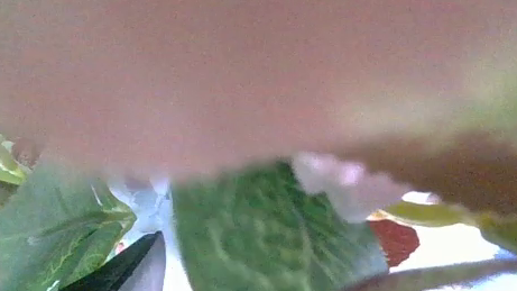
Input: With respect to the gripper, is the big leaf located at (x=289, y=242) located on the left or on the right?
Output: Right, that's it.
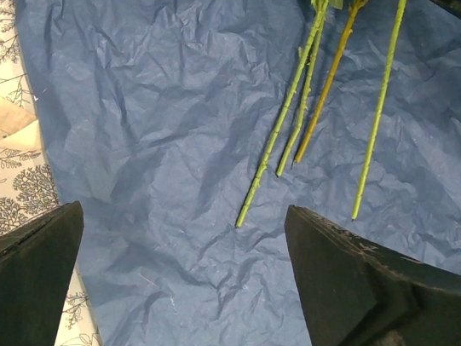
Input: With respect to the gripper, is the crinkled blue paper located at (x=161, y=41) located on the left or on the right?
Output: Left, that's it.
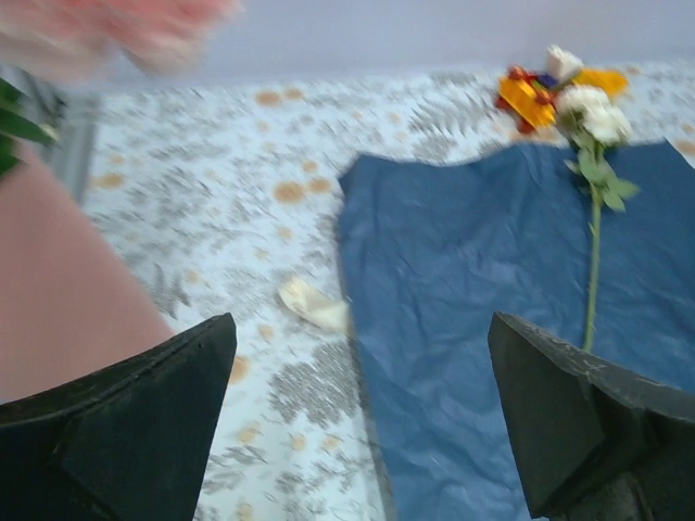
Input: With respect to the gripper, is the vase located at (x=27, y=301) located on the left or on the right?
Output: Left, that's it.
